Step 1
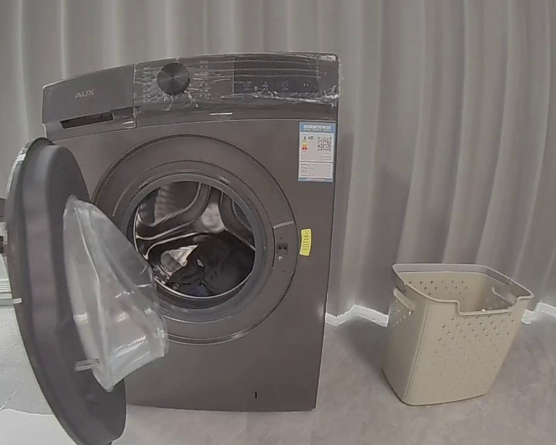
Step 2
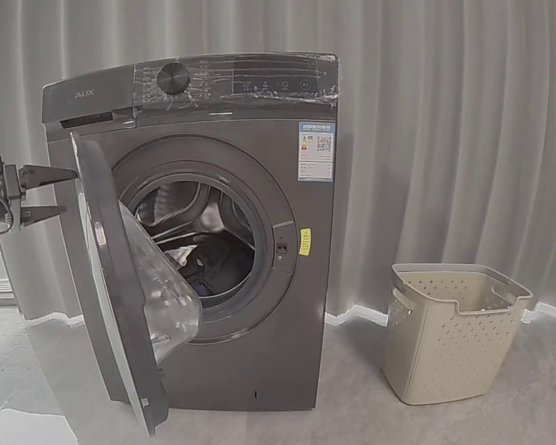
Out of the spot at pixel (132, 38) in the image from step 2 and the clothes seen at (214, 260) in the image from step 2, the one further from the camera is the spot at pixel (132, 38) in the image from step 2.
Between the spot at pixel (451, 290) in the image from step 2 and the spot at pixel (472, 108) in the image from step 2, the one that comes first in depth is the spot at pixel (451, 290) in the image from step 2.
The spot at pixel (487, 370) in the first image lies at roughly 758 mm from the camera.
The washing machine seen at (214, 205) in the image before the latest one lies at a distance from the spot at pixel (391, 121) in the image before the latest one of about 725 mm.
